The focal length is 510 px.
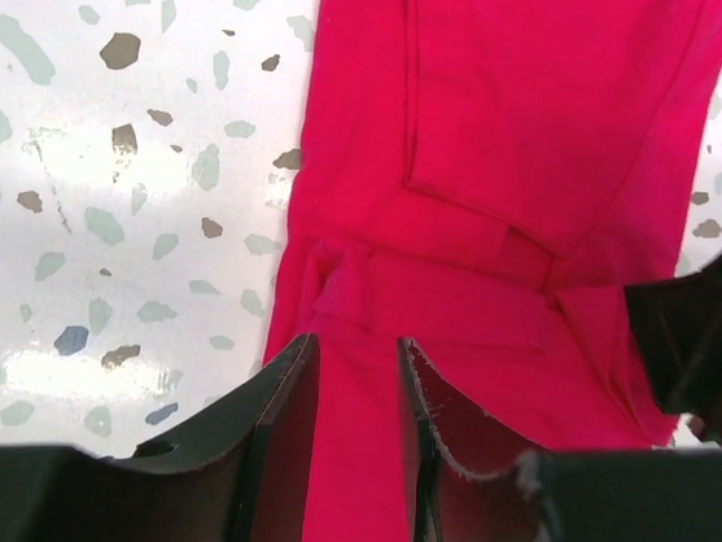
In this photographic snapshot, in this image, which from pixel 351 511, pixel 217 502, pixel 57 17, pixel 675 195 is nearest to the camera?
pixel 217 502

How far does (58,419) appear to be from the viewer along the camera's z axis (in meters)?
0.242

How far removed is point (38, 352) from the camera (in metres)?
0.238

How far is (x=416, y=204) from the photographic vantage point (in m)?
0.256

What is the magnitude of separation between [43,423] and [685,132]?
1.218 ft

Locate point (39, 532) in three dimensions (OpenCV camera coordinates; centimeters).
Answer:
(-2.1, 1.7, 3.3)

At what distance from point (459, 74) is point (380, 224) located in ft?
0.285

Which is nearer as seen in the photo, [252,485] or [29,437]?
[252,485]

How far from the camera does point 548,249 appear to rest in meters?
0.267

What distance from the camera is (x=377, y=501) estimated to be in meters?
0.267

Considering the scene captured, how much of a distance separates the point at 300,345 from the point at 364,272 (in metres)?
0.118

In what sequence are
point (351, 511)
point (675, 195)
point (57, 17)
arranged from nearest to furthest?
point (57, 17)
point (351, 511)
point (675, 195)

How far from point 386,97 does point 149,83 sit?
0.367ft

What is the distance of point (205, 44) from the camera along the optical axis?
239 mm

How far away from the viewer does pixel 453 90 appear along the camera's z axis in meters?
0.253

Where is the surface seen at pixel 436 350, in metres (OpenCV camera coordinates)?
(0.038, 0.040, 0.256)

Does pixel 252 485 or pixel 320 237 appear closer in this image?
pixel 252 485

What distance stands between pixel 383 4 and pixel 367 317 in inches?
6.08

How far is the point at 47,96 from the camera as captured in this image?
9.02 inches

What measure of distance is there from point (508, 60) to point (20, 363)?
27.9 centimetres

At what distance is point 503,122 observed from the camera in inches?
10.17

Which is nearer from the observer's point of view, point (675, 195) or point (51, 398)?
point (51, 398)

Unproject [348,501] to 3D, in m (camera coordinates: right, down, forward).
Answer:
(-0.007, 0.119, 0.263)
